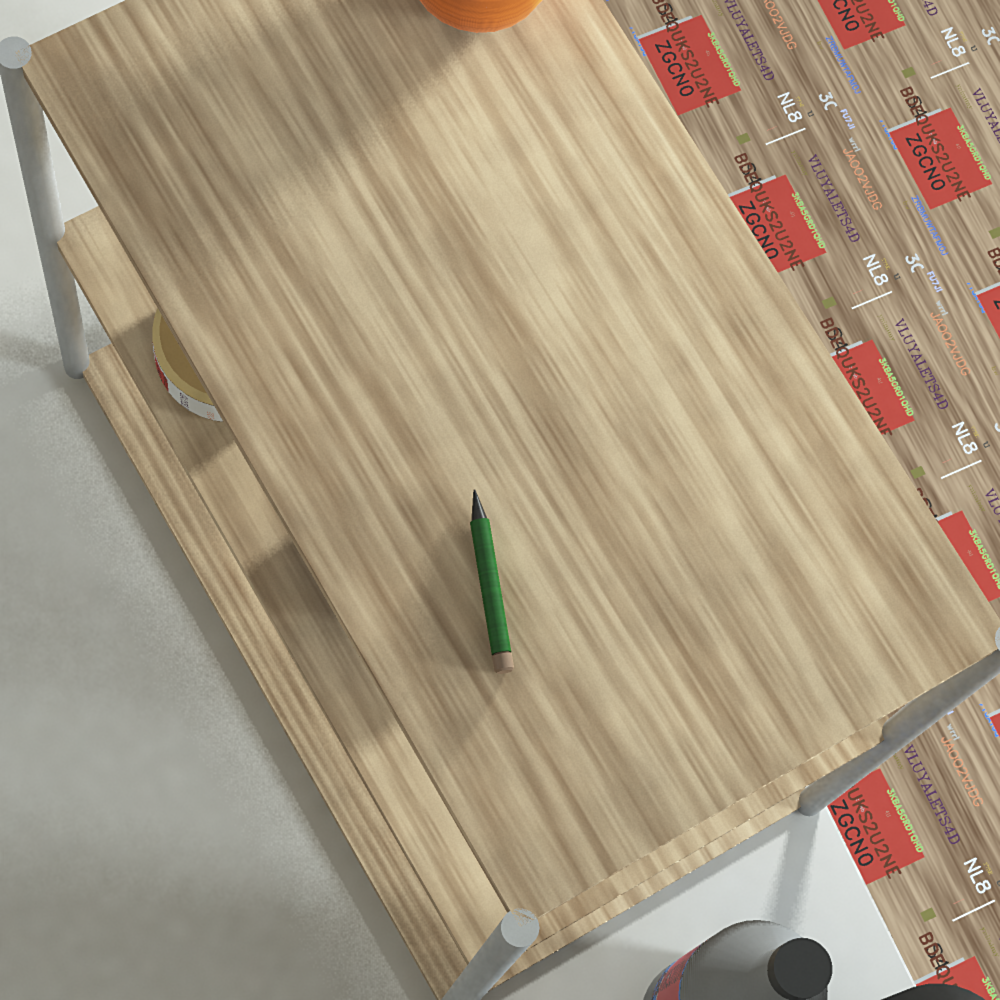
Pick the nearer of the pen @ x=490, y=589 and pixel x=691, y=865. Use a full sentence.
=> Out of the pen @ x=490, y=589 and pixel x=691, y=865, closest to the camera is the pen @ x=490, y=589.
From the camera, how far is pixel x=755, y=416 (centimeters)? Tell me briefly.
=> The depth of pixel x=755, y=416 is 118 cm.
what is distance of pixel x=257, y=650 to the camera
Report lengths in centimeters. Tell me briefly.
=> Pixel x=257, y=650 sits 158 cm from the camera.
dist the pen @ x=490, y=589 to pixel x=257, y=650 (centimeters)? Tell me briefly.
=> From the pen @ x=490, y=589 to pixel x=257, y=650 it is 47 cm.
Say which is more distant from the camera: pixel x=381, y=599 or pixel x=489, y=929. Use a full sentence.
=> Of pixel x=381, y=599 and pixel x=489, y=929, the one with the larger depth is pixel x=489, y=929.
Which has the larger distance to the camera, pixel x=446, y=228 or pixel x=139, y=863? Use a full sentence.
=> In terms of distance to the camera, between pixel x=446, y=228 and pixel x=139, y=863 the larger belongs to pixel x=139, y=863.
